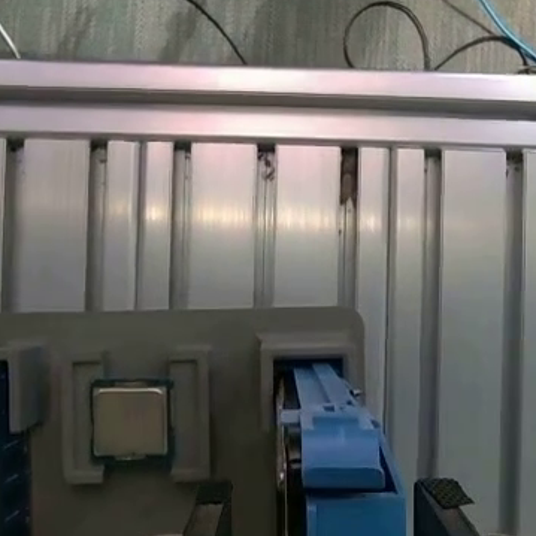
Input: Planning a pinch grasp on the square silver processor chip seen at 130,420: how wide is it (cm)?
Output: About 3.3cm.
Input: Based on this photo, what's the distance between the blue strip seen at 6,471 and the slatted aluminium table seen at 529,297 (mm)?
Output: I'd say 250mm.
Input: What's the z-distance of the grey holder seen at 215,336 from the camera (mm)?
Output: Around 270mm.
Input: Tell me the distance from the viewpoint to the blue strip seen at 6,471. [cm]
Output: That's 25.1cm.
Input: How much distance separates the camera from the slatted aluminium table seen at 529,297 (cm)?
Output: That's 28.6cm.
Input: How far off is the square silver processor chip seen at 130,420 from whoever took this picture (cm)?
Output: That's 25.8cm.
